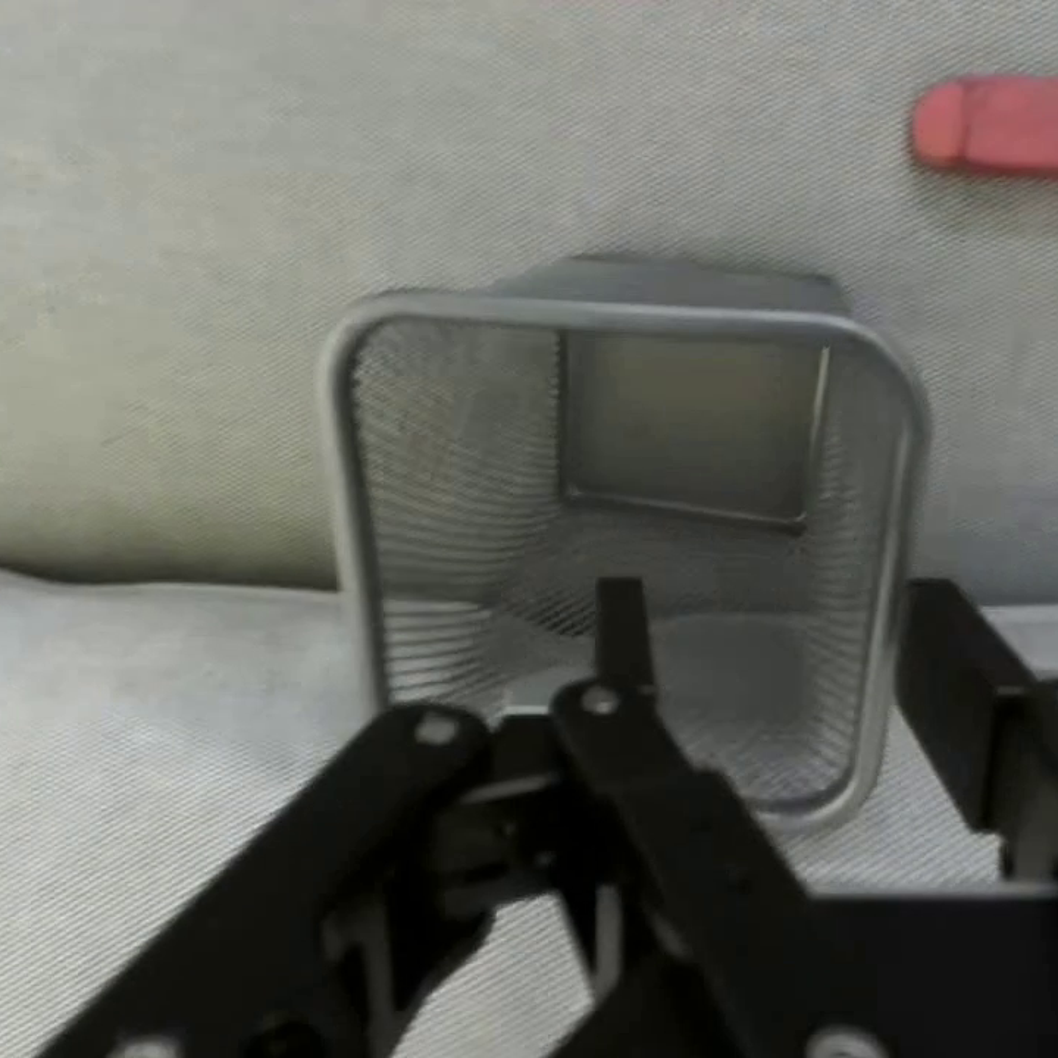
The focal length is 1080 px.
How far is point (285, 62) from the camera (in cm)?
28.5
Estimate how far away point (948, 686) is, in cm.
14.6
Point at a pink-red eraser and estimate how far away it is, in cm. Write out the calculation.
Position in the image: (1051, 127)
Opposite edges: (1043, 176), (1050, 77)
Apparent size = √((1050 - 1043)² + (176 - 77)²) = 99 px
Actual size ≈ 2.3 cm
Distance = focal length × actual size / apparent size = 1080 × 2.3 / 99 = 25.1 cm
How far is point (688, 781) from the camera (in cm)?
10.3
